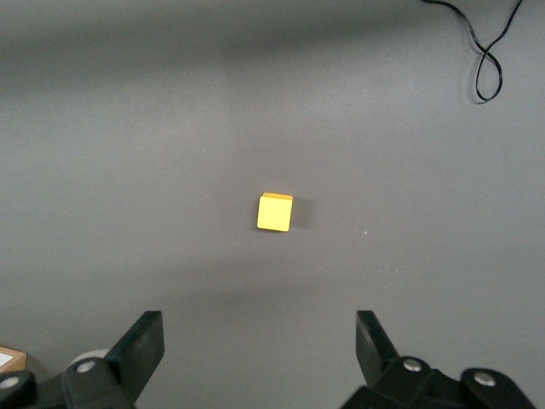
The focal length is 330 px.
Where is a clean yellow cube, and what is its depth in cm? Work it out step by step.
Pixel: (275, 206)
Edge pixels: (259, 210), (290, 214)
Span in the image = √((290 − 259)² + (214 − 210)²) = 31 px
True span ≈ 4.9 cm
Depth = focal length × true span ÷ span in the image = 330 × 4.9 ÷ 31 = 52.2 cm
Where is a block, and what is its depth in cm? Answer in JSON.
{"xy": [18, 360], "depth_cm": 63.2}
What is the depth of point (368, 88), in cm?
52.8
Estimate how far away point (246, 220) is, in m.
0.577
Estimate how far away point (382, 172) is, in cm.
54.6
